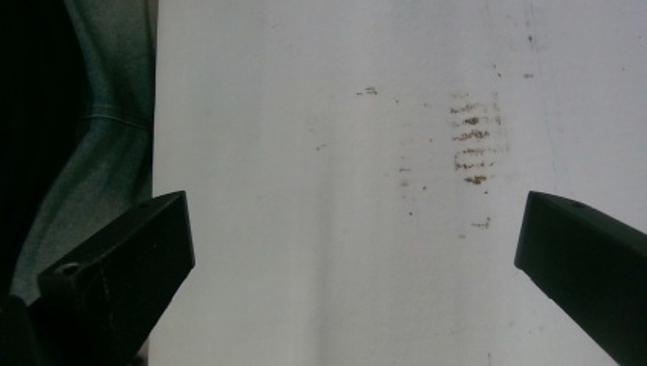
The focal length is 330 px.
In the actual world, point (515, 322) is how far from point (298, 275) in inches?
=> 6.2 inches
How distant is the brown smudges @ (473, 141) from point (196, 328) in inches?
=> 9.5 inches
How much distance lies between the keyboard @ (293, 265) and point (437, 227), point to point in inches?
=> I can't find the keyboard in this picture.
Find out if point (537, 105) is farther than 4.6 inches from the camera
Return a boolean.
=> True
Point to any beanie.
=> I don't see any beanie in this image.
